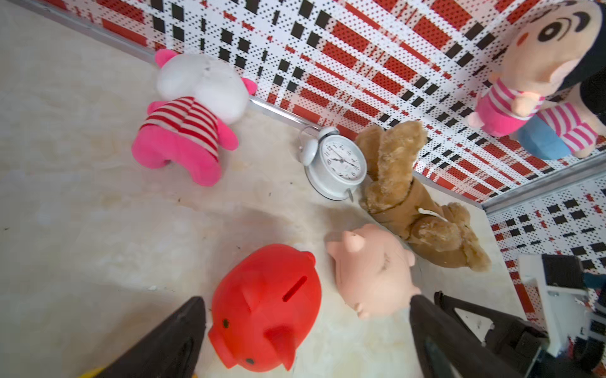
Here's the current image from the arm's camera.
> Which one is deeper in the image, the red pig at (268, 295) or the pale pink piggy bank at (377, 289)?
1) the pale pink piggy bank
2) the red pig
1
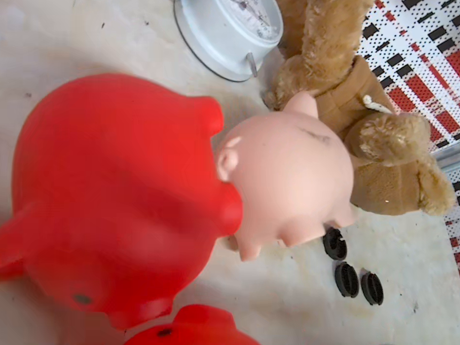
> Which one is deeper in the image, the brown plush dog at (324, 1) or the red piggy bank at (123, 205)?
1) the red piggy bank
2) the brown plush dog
2
